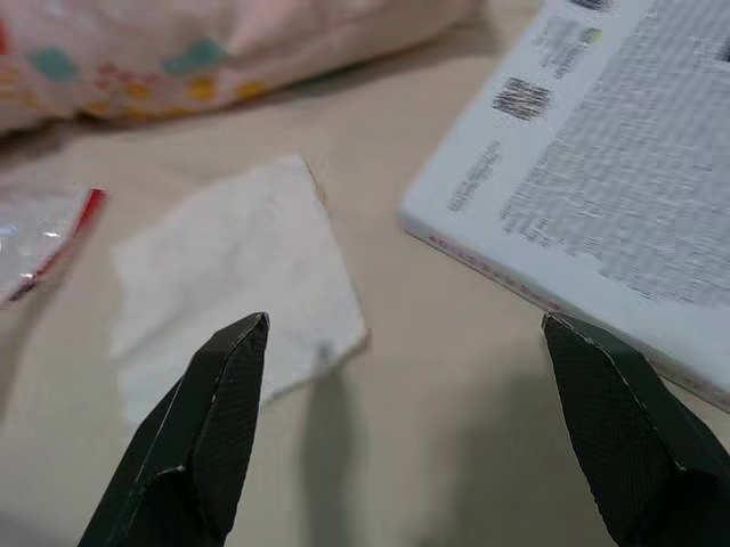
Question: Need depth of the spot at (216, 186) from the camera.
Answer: It's about 203 millimeters away.

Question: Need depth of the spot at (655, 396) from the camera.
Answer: It's about 73 millimeters away.

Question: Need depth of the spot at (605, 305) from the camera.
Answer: It's about 124 millimeters away.

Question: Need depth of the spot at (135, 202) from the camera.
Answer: It's about 217 millimeters away.

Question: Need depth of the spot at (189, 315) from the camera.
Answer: It's about 173 millimeters away.

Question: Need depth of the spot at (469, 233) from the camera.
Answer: It's about 147 millimeters away.

